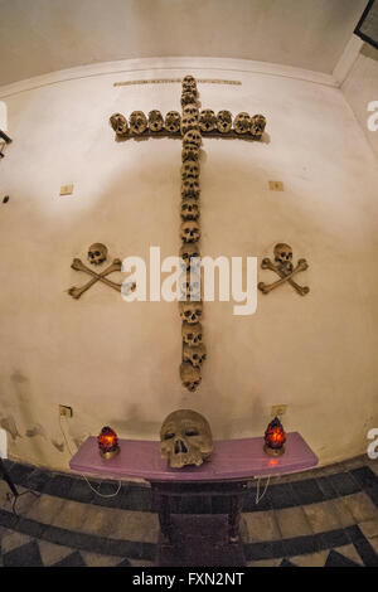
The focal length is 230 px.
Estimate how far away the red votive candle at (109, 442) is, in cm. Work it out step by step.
Edge pixels: (105, 426), (110, 458)
Physical size ≈ 27.0 cm
Size in the image = √((110 − 105)² + (458 − 426)²) = 32 px
Distance from the camera = focal length × physical size ÷ size in the image = 230 × 27.0 ÷ 32 = 194.1 cm
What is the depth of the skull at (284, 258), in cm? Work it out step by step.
Edge pixels: (284, 242), (284, 272)
Physical size ≈ 30.9 cm
Size in the image = 272 − 242 = 30 px
Distance from the camera = focal length × physical size ÷ size in the image = 230 × 30.9 ÷ 30 = 236.9 cm
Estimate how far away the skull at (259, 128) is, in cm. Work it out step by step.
Edge pixels: (259, 114), (257, 139)
Physical size ≈ 29.0 cm
Size in the image = √((259 − 257)² + (139 − 114)²) = 25 px
Distance from the camera = focal length × physical size ÷ size in the image = 230 × 29.0 ÷ 25 = 266.8 cm
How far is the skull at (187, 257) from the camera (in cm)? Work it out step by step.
Edge pixels: (189, 243), (189, 270)
Physical size ≈ 27.3 cm
Size in the image = 270 − 243 = 27 px
Distance from the camera = focal length × physical size ÷ size in the image = 230 × 27.3 ÷ 27 = 232.6 cm
